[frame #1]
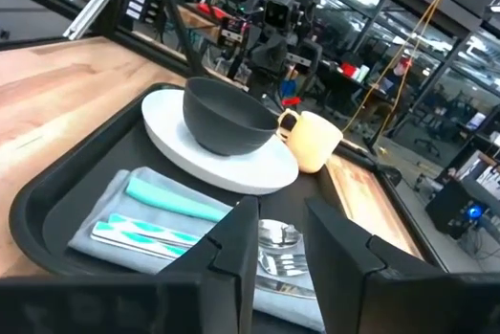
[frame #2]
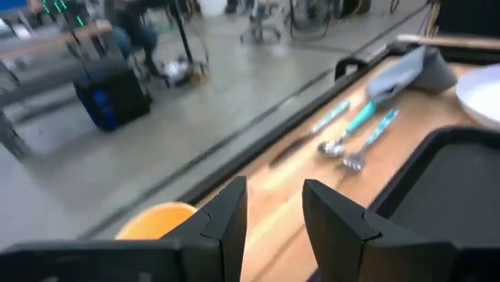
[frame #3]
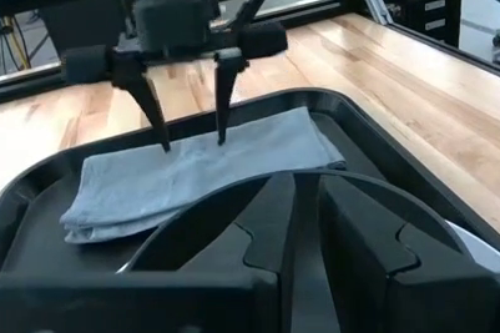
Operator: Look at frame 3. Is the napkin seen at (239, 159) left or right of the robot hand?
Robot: left
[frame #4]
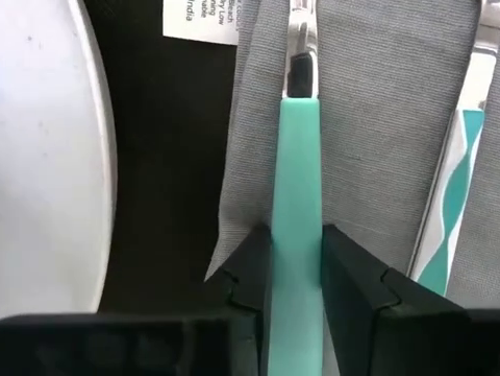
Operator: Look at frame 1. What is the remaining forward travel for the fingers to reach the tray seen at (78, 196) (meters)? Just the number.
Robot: 0.173
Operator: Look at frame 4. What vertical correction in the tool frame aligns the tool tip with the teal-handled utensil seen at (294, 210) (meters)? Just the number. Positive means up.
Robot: 0.016
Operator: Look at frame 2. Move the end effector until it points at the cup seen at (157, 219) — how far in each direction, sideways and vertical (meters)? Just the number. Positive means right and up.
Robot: (-0.131, -0.144)
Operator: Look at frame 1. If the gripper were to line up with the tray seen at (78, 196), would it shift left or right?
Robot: left
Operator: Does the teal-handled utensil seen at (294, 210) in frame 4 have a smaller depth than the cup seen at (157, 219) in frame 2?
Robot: Yes.
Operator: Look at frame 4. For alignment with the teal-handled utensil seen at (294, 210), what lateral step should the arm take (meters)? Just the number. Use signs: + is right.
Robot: -0.004
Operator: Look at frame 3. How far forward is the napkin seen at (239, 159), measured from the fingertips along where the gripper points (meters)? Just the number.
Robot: 0.236
